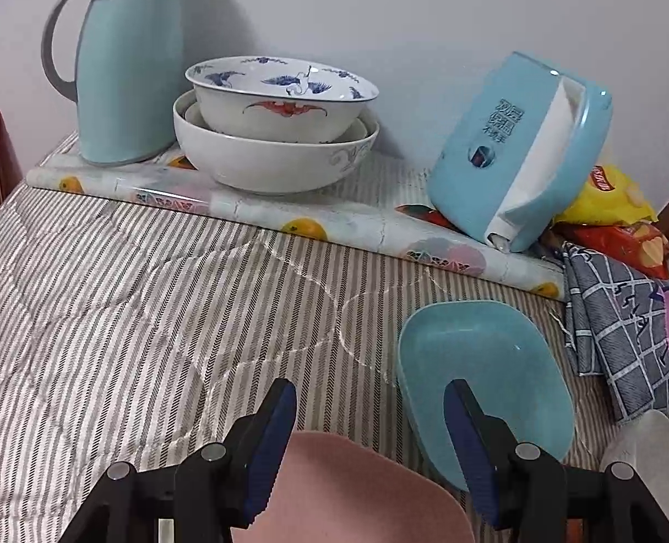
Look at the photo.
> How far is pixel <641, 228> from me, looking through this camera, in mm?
303 mm
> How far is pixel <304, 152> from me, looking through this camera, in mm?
235 mm
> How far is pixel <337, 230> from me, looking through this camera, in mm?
277 mm
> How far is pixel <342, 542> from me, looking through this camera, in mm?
140 mm
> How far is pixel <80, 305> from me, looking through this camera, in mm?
203 mm
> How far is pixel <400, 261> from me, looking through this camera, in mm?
298 mm
